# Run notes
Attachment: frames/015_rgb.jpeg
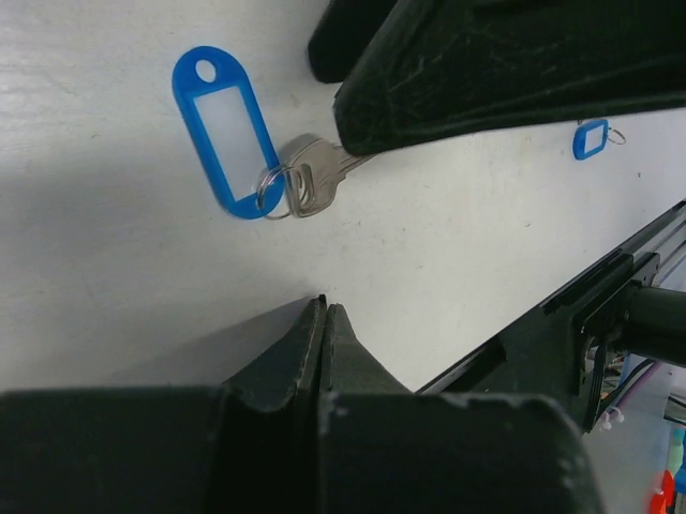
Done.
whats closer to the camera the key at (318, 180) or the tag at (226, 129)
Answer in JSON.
{"estimate": "tag"}

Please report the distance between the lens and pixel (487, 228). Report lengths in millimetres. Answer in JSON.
{"estimate_mm": 218}

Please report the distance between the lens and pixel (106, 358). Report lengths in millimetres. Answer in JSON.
{"estimate_mm": 109}

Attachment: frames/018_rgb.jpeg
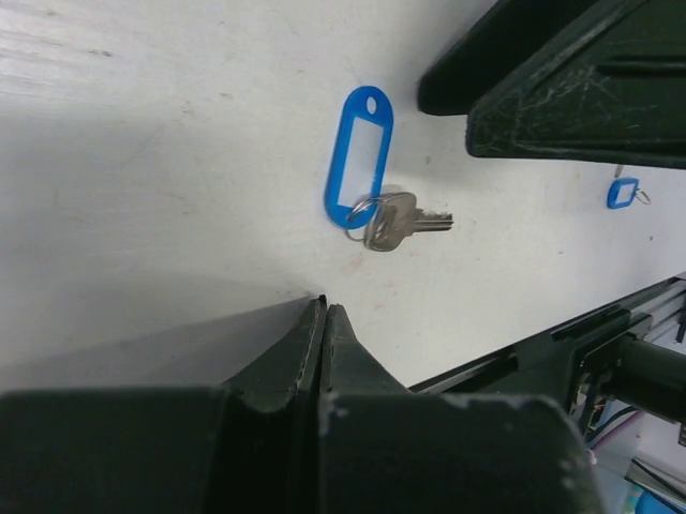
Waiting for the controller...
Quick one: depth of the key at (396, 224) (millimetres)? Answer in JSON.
{"estimate_mm": 162}

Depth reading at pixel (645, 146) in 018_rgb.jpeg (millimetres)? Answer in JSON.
{"estimate_mm": 111}

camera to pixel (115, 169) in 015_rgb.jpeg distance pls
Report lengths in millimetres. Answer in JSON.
{"estimate_mm": 103}

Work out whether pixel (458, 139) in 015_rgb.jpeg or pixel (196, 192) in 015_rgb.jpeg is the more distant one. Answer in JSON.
{"estimate": "pixel (458, 139) in 015_rgb.jpeg"}

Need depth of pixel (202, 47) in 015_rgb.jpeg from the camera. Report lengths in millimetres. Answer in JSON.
{"estimate_mm": 112}

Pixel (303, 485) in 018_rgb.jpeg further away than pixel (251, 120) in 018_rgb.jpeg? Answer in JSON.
{"estimate": false}

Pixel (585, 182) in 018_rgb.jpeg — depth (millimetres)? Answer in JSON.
{"estimate_mm": 274}

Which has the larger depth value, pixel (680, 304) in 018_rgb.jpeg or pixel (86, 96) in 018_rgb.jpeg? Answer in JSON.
{"estimate": "pixel (680, 304) in 018_rgb.jpeg"}

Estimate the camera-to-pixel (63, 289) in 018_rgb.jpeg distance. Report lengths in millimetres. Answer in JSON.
{"estimate_mm": 99}

